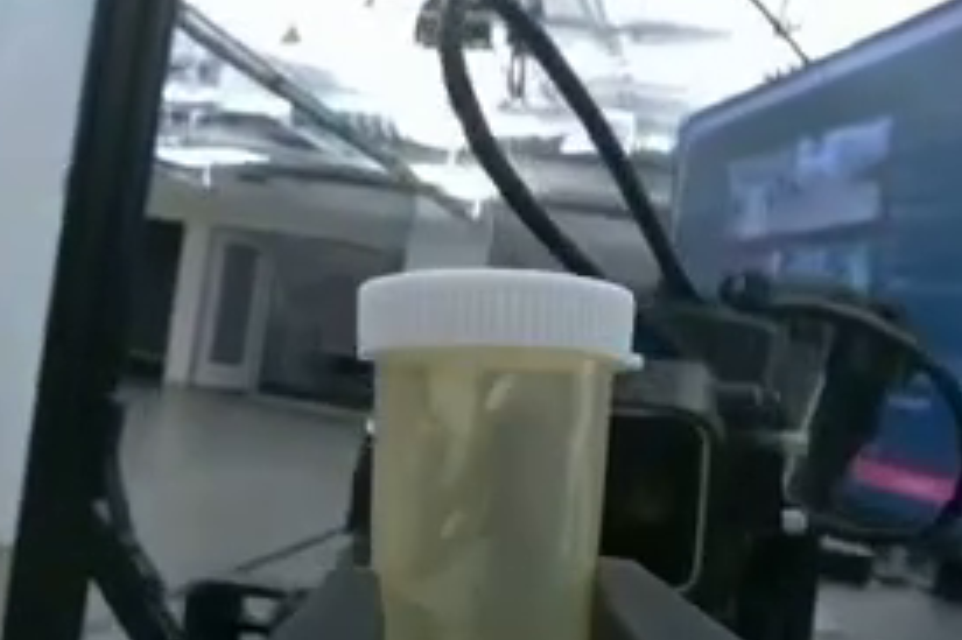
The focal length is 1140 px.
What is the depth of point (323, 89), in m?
4.925
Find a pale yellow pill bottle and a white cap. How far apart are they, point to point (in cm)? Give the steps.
Pale yellow pill bottle: at (491, 347), depth ≈ 9.8 cm
White cap: at (421, 309), depth ≈ 10.0 cm
Difference across the image ≈ 0.7 cm
Depth difference = 10.0 - 9.8 = 0.2 cm
Distance = √(difference across the image² + depth difference²) = √(0.7² + 0.2²) = 0.7 cm
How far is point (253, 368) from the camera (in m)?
5.203
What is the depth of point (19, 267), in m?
4.309
